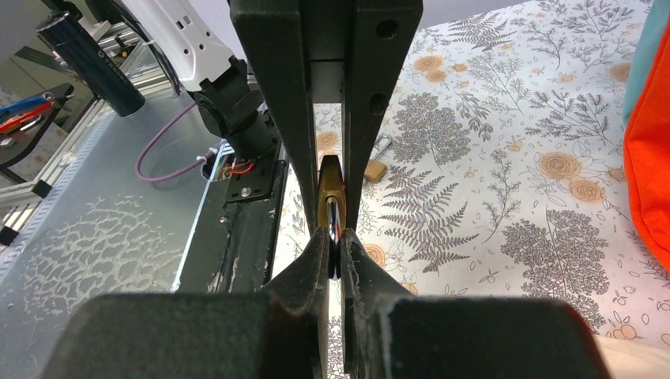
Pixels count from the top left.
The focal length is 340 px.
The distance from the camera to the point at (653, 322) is 268mm.
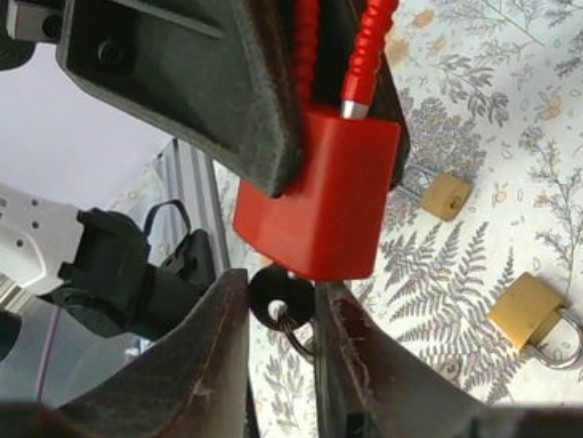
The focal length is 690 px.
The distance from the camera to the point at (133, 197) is 879mm.
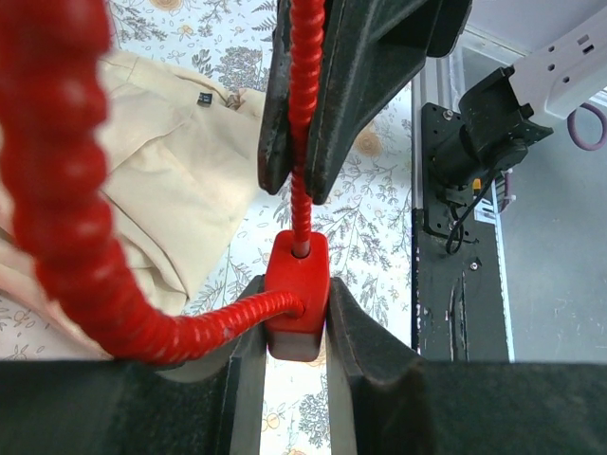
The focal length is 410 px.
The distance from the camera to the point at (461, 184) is 509mm.
